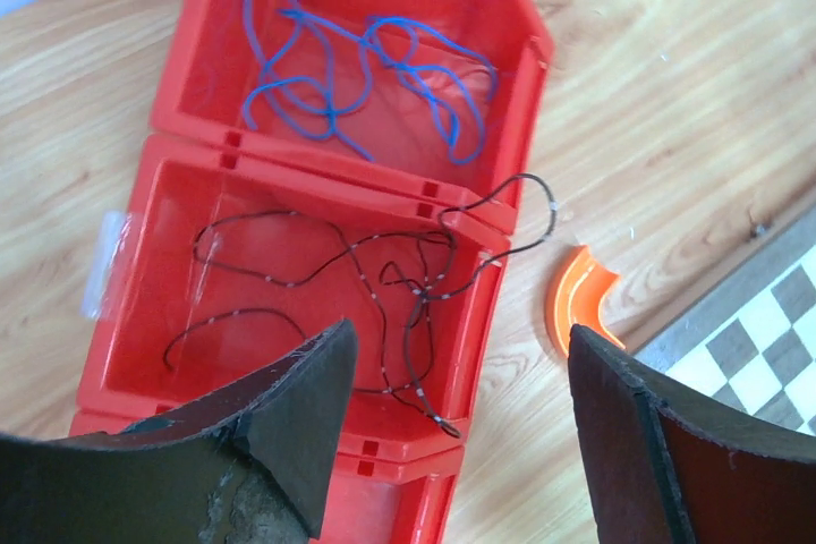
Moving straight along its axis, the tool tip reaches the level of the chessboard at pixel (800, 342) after 9 cm.
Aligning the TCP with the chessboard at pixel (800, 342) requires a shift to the right.
